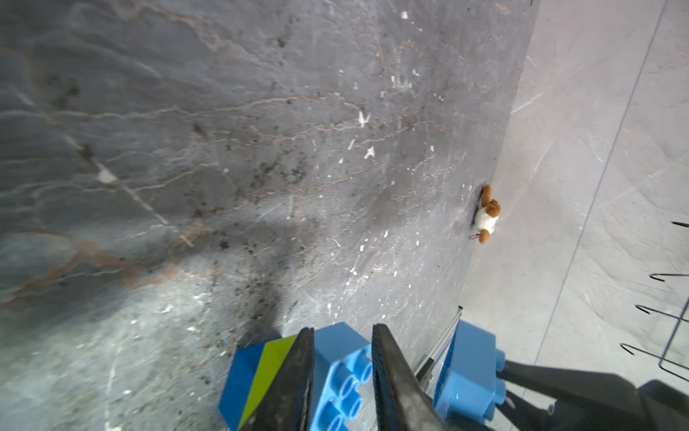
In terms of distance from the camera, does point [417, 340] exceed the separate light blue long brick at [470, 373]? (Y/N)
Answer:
Y
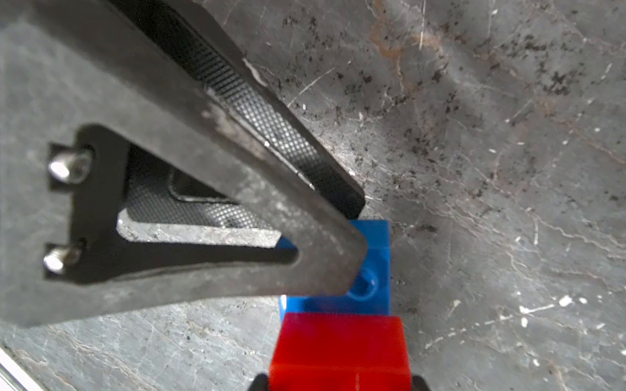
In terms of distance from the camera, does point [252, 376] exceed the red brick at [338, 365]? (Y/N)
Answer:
Y
